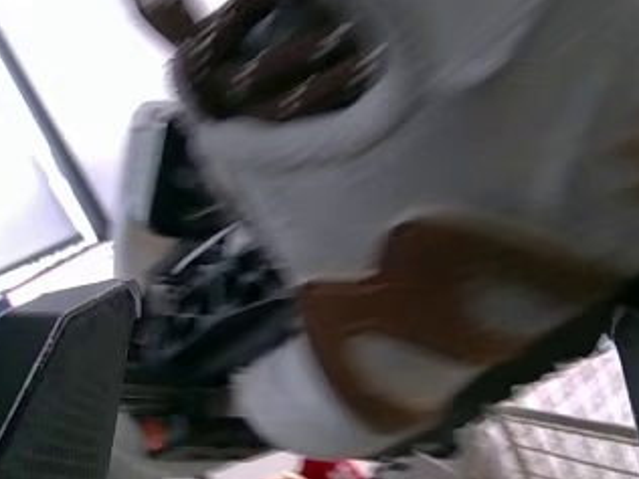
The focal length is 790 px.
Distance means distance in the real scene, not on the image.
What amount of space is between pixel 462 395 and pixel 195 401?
83 mm

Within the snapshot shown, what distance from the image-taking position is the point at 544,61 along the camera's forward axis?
7.6 centimetres

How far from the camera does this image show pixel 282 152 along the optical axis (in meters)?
0.097

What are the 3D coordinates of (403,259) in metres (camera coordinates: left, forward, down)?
(-0.010, 0.096, 0.002)

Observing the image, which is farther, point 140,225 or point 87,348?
point 140,225

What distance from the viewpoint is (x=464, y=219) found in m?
0.090

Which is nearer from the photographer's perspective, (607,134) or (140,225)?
(607,134)

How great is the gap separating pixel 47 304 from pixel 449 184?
4.6cm

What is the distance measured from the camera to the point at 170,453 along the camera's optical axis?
0.198 meters

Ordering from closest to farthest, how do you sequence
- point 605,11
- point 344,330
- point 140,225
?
1. point 605,11
2. point 344,330
3. point 140,225

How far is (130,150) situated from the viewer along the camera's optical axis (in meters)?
0.229

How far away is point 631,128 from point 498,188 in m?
0.015

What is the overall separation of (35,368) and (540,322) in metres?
0.061

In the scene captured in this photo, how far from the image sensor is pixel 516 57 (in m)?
0.076

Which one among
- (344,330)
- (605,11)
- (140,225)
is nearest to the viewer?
(605,11)

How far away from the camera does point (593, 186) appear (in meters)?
0.085

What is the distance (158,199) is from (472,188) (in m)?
0.153

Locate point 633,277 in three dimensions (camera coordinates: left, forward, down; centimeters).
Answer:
(-3.8, 9.5, 0.5)

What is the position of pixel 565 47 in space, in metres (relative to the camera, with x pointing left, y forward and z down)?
(-0.023, 0.075, -0.018)

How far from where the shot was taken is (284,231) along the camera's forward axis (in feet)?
0.346

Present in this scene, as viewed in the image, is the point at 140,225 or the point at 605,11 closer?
the point at 605,11

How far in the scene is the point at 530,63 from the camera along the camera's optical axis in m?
0.076

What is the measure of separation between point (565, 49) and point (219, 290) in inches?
3.86
